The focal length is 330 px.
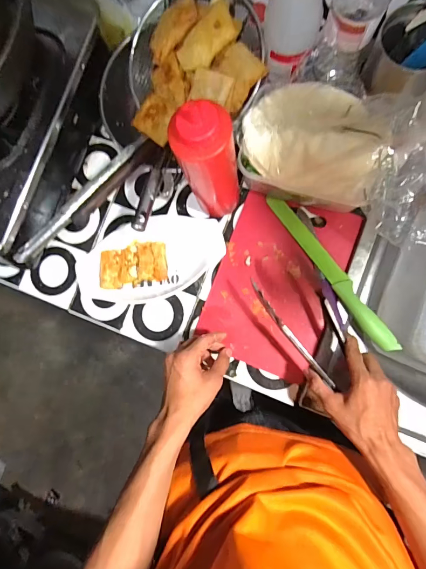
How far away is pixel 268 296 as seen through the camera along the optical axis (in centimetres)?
51.5

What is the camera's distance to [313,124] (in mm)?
449

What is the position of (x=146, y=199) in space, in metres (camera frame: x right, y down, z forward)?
(-0.094, -0.120, 0.474)

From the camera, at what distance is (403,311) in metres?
0.53

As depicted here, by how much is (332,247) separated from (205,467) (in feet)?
1.17

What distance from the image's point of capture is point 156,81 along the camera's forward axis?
1.656 ft

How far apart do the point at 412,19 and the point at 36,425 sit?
158.1cm

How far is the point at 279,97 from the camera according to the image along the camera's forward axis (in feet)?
1.49

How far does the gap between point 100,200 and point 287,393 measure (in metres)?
0.40

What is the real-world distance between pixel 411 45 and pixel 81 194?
0.47 m

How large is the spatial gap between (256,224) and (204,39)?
263mm

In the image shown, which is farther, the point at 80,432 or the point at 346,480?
the point at 80,432

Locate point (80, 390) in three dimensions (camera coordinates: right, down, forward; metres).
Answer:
(-0.526, 0.419, 1.321)

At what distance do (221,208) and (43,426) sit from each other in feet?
4.12

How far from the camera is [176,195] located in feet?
1.83

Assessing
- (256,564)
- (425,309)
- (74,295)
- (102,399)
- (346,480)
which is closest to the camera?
(256,564)

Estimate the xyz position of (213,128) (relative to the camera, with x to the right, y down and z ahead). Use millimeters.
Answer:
(0, -159, 341)

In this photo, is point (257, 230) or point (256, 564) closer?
point (256, 564)

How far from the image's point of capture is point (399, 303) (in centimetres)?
54.0

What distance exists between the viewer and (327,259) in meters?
0.51

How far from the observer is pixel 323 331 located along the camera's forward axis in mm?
503

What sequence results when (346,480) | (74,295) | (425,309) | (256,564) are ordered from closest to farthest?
(256,564)
(346,480)
(425,309)
(74,295)

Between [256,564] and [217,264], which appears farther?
[217,264]
